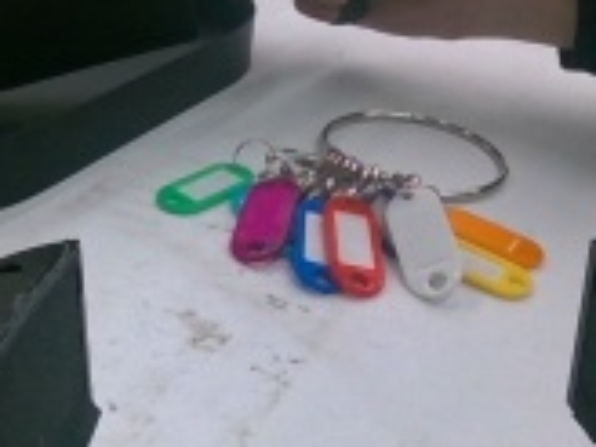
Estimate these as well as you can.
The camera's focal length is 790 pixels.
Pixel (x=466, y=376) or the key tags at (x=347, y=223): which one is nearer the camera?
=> pixel (x=466, y=376)
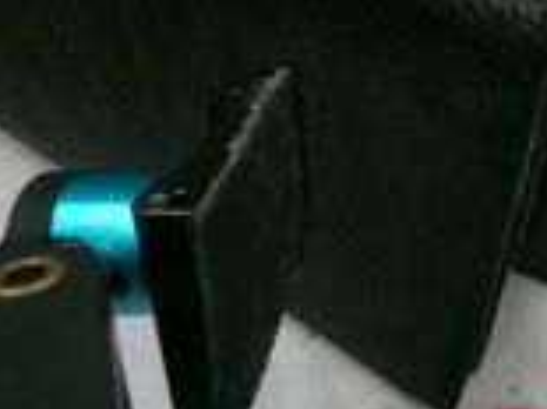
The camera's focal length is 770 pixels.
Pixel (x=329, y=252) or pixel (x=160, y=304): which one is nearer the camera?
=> pixel (x=160, y=304)
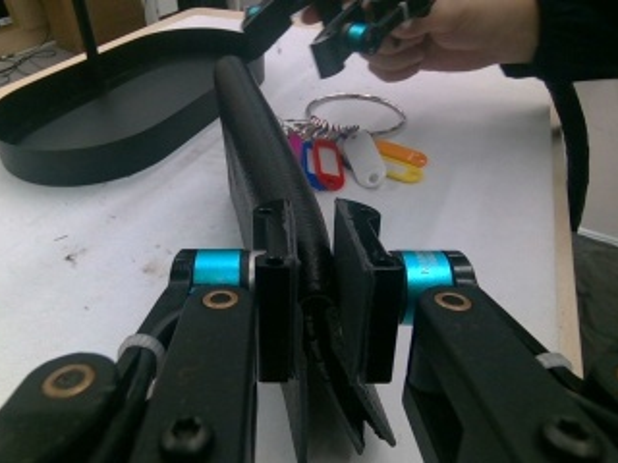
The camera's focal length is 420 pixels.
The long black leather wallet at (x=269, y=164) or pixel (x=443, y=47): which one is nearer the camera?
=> long black leather wallet at (x=269, y=164)
